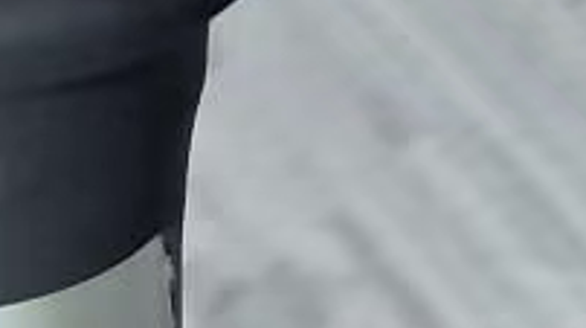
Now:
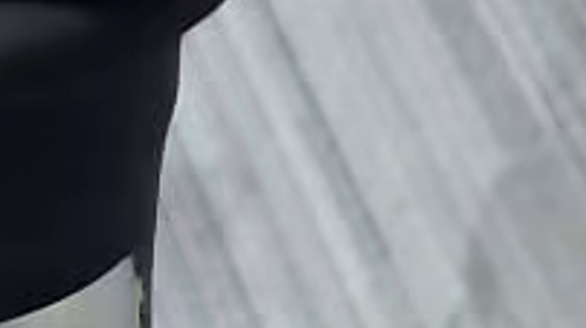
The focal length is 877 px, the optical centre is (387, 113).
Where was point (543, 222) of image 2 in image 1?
[261, 111]
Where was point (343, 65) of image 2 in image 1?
hidden
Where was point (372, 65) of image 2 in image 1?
hidden
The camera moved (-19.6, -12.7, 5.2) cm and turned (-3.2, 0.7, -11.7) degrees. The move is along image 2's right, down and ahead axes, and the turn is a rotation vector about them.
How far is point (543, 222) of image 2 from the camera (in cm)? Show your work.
Same point in image 1: (261, 111)
Lens distortion: small
With the camera's turn undone = (261, 111) rotated by (3.2, -0.7, 11.7) degrees = (258, 36)
Parallax in x = 258 - 543 = -285 px
Pixels from centre = 258 - 387 = -129 px
Depth = (focal length * move right - pixels from centre * move ahead) / parallax = (877 * (-19.6) - (-129) * 5.2) / (-285) = (-17189.2 - (-670.8)) / (-285) = -16518.4 / (-285) = 58.0 cm
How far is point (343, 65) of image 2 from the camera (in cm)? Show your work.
Same point in image 1: hidden, so can't triangulate
Estimated depth ≈ 63.2 cm
